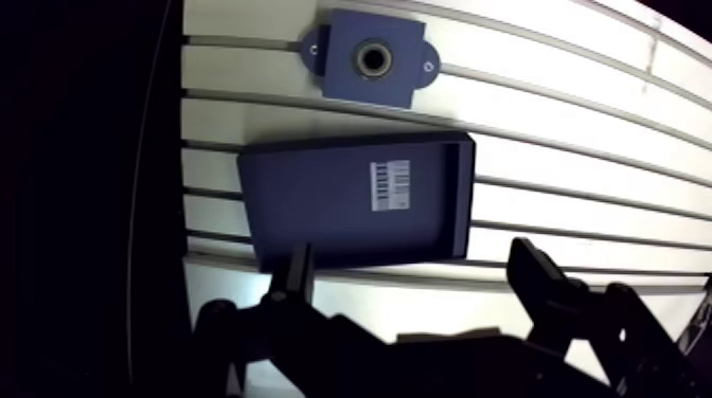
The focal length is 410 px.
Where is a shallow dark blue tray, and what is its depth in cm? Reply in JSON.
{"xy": [318, 206], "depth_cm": 39.4}
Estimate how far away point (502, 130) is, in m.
0.37
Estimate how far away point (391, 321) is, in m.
0.46
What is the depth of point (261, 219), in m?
0.40
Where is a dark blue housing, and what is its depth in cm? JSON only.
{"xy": [338, 66], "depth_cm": 31.3}
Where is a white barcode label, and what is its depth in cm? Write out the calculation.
Position in the image: (389, 185)
Edges: (371, 185), (410, 185)
Apparent size = 410 - 371 = 39 px
Actual size ≈ 3.7 cm
Distance from the camera = focal length * actual size / apparent size = 410 * 3.7 / 39 = 38.9 cm
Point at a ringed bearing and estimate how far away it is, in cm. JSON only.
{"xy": [373, 57], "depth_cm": 31.2}
